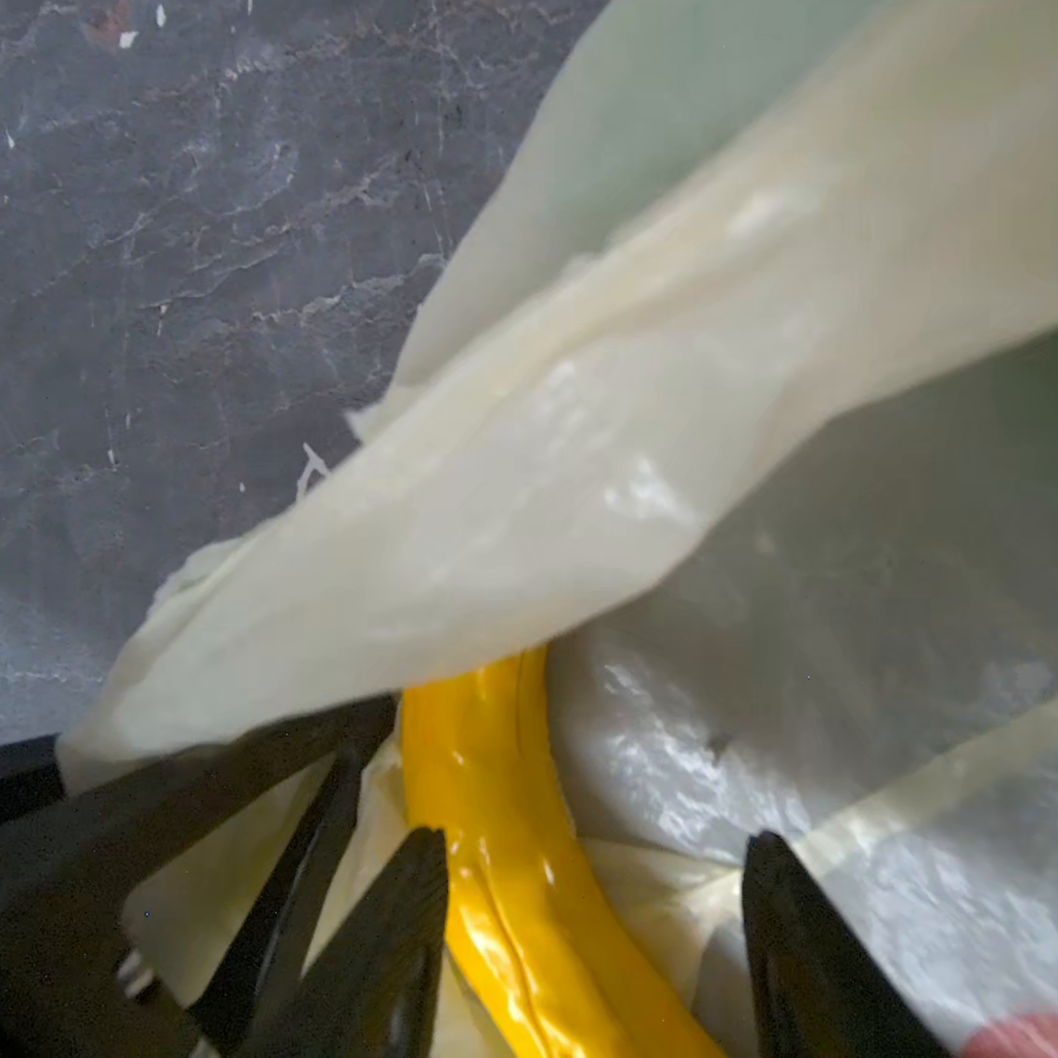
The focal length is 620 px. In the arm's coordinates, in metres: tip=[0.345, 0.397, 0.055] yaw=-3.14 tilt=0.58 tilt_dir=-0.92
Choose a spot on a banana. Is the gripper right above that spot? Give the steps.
Banana: pixel (496, 860)
Going straight down, the gripper lands at: (656, 753)
Gap right in the image ≈ -0.026 m
Gap up in the image ≈ -0.015 m
Image right, in the arm's axes = (cos(yaw), sin(yaw)) = (cos(-3.14), sin(-3.14)) = (-1.000, -0.002)
Image up, in the arm's axes = (-sin(yaw), cos(yaw)) = (0.002, -1.000)
Move = gap right × image right + gap up × image up = -0.026 × (-1.000, -0.002) + (-0.015) × (0.002, -1.000) = (0.026, 0.015) m
New position = tip + move = (0.345, 0.397) + (0.026, 0.015) = (0.371, 0.412) m
Distance to move = √(0.026² + 0.015²) = 0.030 m
Lined up (within 0.02 m)? 0.030 ≥ 0.02, so no
